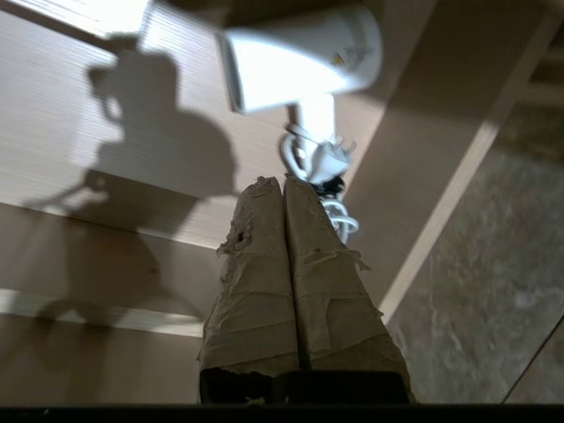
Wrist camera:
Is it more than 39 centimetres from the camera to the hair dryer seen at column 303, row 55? no
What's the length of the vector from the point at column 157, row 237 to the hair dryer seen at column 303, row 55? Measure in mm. 216 millimetres
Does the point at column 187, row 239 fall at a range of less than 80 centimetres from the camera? yes
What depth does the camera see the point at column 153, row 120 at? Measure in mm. 315 millimetres
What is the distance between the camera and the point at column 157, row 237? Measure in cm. 36.8 centimetres
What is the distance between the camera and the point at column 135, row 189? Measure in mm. 340 millimetres
